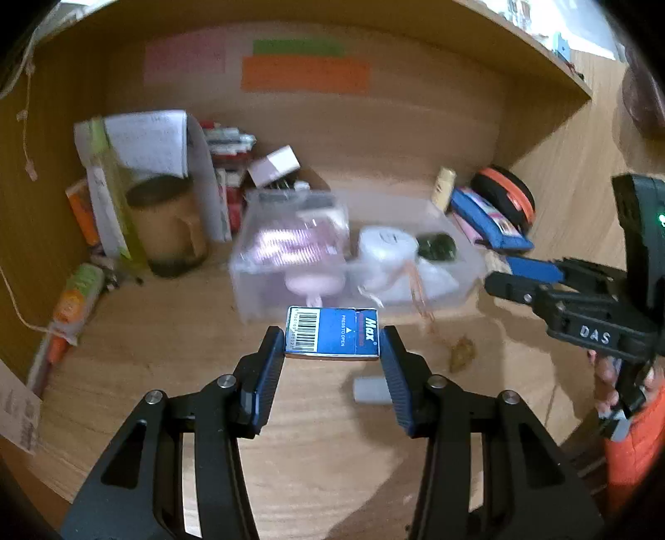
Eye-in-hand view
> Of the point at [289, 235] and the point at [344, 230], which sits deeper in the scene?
the point at [344, 230]
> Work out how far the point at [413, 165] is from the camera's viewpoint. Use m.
0.454 metres
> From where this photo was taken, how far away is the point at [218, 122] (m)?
0.337 metres
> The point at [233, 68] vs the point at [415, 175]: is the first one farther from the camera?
no
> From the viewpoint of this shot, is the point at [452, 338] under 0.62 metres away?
yes
